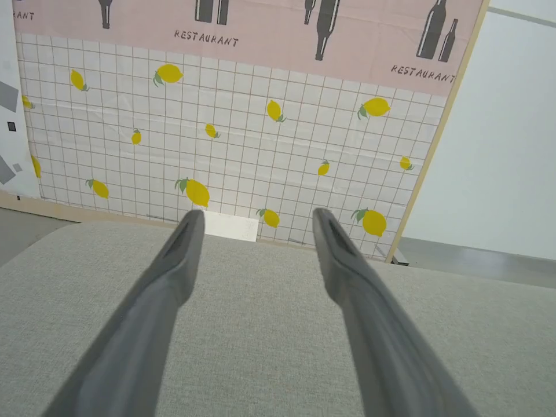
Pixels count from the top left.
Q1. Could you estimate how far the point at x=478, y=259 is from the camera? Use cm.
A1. approx. 124.9 centimeters

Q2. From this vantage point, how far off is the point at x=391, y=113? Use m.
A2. approx. 0.823 meters

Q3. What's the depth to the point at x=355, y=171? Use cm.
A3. approx. 89.4 centimeters

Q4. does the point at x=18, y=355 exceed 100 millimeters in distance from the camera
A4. yes

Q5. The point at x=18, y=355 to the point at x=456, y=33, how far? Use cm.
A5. approx. 104.3 centimeters

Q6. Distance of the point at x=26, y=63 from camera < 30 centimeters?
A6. no

